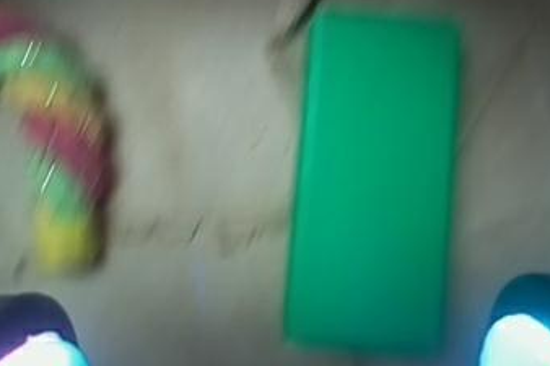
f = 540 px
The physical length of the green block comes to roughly 62 mm.
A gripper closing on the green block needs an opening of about 28 mm.
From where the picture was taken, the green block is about 101 mm away.
